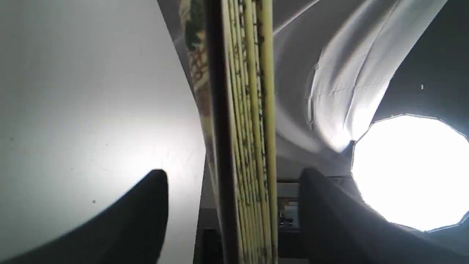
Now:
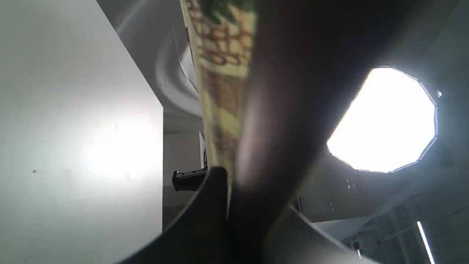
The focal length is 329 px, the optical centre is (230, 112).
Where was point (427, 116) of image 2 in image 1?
out of view
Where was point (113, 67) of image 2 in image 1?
[174, 93]
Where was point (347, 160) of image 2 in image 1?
[381, 211]
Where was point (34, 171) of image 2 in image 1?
[94, 201]
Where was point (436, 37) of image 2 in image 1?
out of view
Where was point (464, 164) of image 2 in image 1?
out of view
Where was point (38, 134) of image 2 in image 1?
[102, 161]
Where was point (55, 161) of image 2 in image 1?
[112, 189]
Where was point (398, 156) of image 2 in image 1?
[438, 215]
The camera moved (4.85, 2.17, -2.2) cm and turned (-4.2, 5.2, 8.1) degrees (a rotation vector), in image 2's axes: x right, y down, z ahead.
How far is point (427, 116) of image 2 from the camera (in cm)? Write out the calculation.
In image 1: out of view, so can't triangulate
Depth ≈ 285.1 cm
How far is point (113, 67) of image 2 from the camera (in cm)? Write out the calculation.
In image 1: (174, 93)
Lens distortion: small
With the camera's turn undone = (174, 93) rotated by (4.2, -5.2, -8.1) degrees = (138, 79)
Disparity in x = 138 - 113 = 25 px
Pixels from centre = 138 - 230 = -92 px
Depth = (focal length · move right - pixels from centre · move ahead) / disparity = (329 · 4.85 - (-92) · (-2.2)) / 25 = (1595.65 - 202.4) / 25 = 1393.25 / 25 = 55.7 cm
